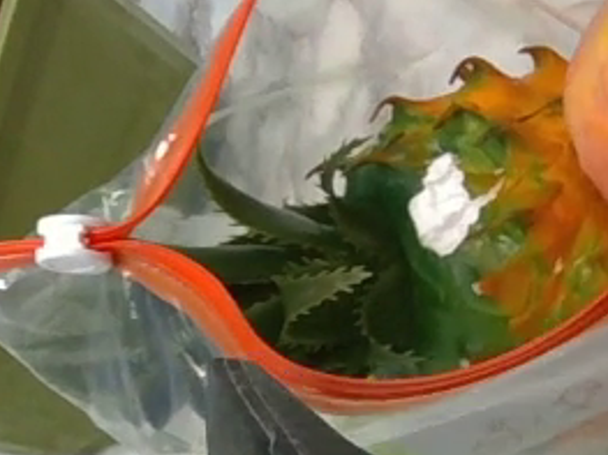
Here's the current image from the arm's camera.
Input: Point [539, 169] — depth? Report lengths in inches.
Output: 8.9 inches from the camera.
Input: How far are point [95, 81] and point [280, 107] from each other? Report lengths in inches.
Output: About 4.5 inches.
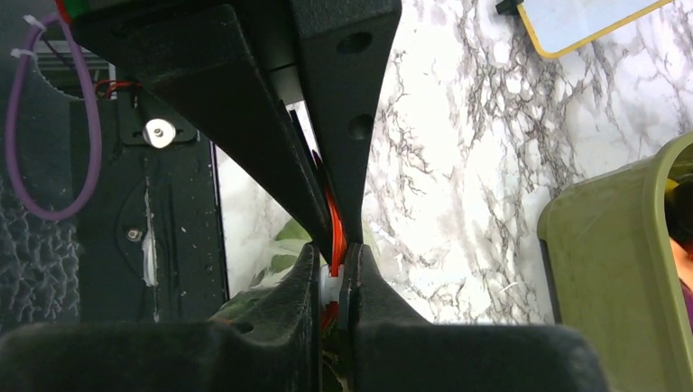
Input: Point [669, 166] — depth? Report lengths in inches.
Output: 11.7 inches from the camera.
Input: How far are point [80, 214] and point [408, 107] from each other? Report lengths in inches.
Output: About 13.7 inches.
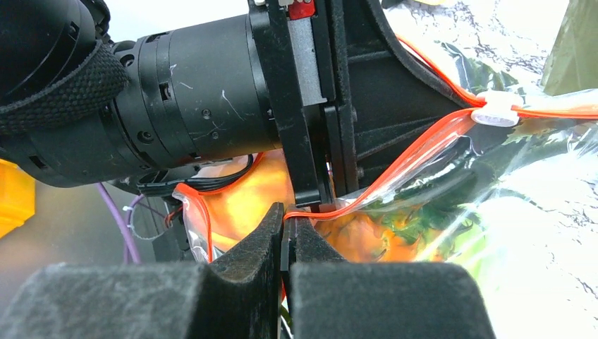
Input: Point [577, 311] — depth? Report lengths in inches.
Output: 9.7 inches from the camera.
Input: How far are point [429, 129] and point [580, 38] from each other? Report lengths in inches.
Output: About 7.8 inches.
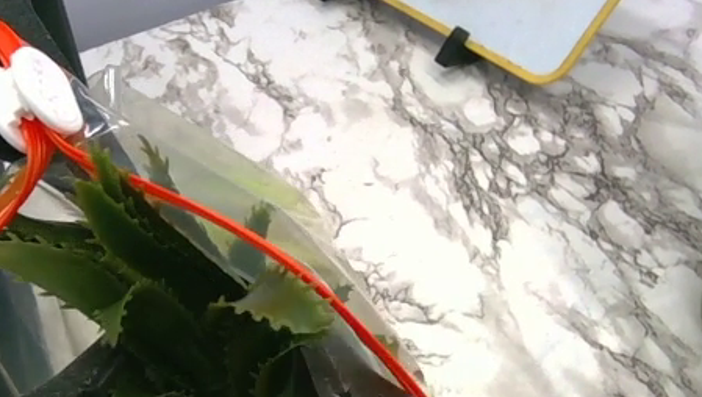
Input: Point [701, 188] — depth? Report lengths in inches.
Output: 19.1 inches from the camera.
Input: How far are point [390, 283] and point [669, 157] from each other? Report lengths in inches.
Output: About 8.7 inches.
